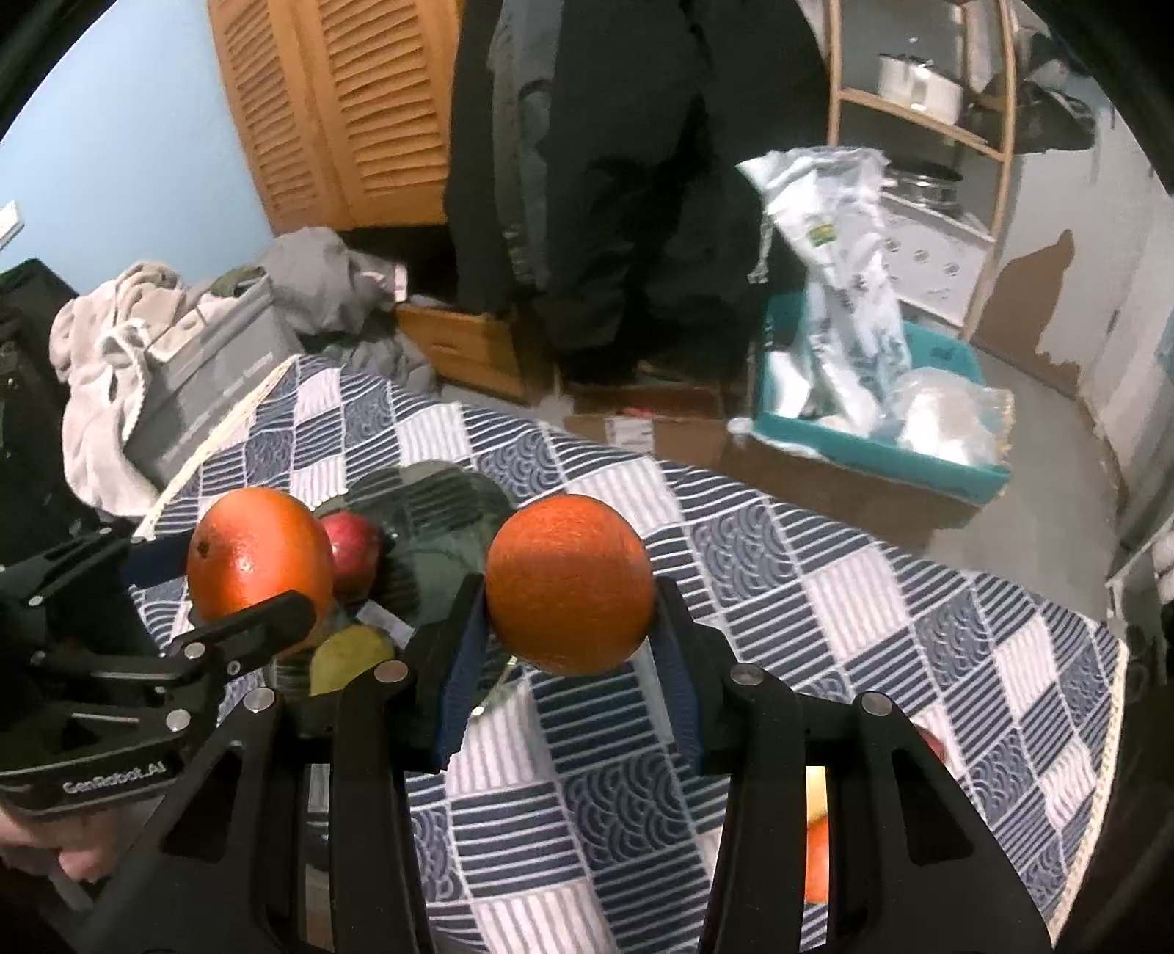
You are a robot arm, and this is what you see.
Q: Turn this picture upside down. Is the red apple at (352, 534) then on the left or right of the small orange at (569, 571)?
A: right
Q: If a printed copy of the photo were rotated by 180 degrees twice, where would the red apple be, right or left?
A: left
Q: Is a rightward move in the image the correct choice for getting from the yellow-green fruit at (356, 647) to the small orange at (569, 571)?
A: yes
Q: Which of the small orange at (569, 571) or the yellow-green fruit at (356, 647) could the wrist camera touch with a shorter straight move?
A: the small orange
